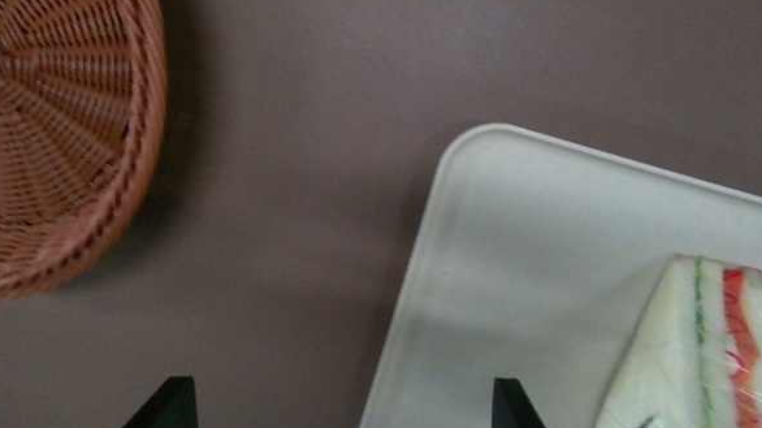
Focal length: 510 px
[request] Figure out whether the basket seen at 44,99 lies left or right of the hand. Use a full sentence.
[reply] For alignment with the basket seen at 44,99, the direction of travel is left.
[request] Figure out whether the sandwich seen at 700,379 lies left or right of the hand. Use a full sentence.
[reply] For alignment with the sandwich seen at 700,379, the direction of travel is right.
[request] In the direction the gripper is pointing, how far off is the sandwich seen at 700,379? A rough figure will do. Use a full sentence.
[reply] The fingertips would draw level with the sandwich seen at 700,379 after a forward move of 3 in.
[request] 3 in forward along the gripper axis — would that still leave it short of the basket seen at 44,99?
[reply] yes
